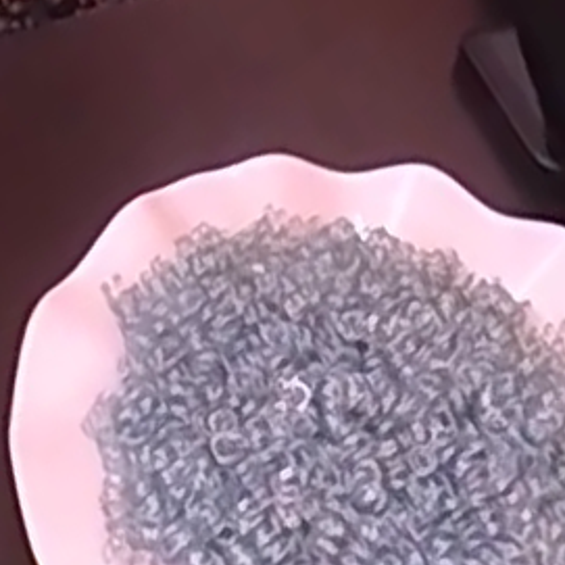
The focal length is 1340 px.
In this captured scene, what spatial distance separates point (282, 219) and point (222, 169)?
0.99 inches

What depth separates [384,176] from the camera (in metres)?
0.430

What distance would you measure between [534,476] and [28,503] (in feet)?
0.430

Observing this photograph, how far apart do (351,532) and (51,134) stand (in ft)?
0.561

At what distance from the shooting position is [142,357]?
376 millimetres

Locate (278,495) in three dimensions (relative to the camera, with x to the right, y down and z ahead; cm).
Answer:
(-0.1, 5.4, 34.8)

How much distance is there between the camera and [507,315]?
0.403 metres

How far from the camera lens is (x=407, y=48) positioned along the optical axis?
19.35 inches

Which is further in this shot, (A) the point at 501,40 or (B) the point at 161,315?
(A) the point at 501,40

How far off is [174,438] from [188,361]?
0.96 inches

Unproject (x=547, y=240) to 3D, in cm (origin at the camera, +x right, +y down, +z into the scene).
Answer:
(8.1, -1.3, 42.3)

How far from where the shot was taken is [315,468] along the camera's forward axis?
1.151ft

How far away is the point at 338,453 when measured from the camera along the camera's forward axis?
35.4 cm

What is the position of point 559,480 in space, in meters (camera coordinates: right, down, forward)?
(0.072, 0.051, 0.364)

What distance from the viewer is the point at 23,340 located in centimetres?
37.2

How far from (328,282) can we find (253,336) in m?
0.030

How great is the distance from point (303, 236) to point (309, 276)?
0.023 meters

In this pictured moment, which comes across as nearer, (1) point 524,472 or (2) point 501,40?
(1) point 524,472

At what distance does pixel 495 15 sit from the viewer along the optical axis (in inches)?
20.29

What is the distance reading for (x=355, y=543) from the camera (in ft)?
1.135
